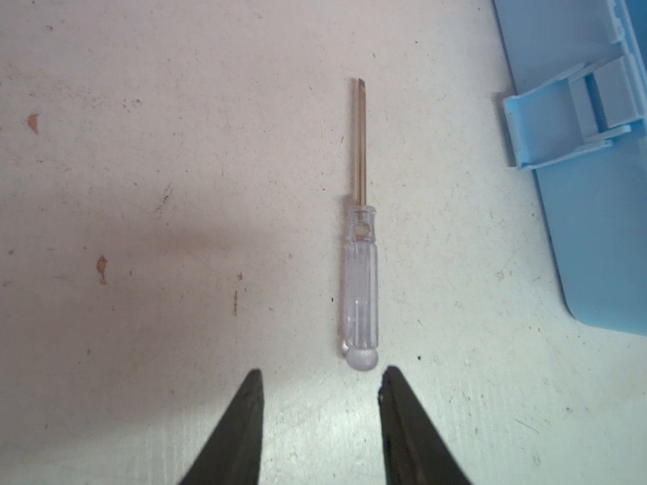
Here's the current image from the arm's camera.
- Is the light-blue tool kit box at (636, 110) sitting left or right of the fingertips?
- right
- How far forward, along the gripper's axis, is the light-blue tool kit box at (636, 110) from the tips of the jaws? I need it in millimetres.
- 107 millimetres
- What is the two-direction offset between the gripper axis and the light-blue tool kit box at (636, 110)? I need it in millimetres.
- 163 millimetres right, then 52 millimetres up
